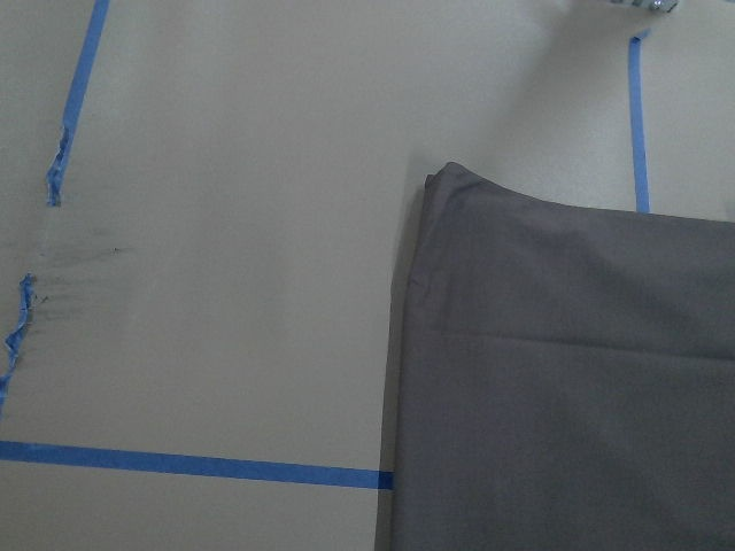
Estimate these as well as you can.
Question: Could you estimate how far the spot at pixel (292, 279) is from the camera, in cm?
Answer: Around 33.9 cm.

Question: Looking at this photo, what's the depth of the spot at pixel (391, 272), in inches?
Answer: Looks like 13.7 in.

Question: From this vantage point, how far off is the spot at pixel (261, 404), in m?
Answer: Somewhere near 0.316 m.

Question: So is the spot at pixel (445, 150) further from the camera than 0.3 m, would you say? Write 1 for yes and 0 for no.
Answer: 1

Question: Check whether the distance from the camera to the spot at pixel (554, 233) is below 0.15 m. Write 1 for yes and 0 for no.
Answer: 0

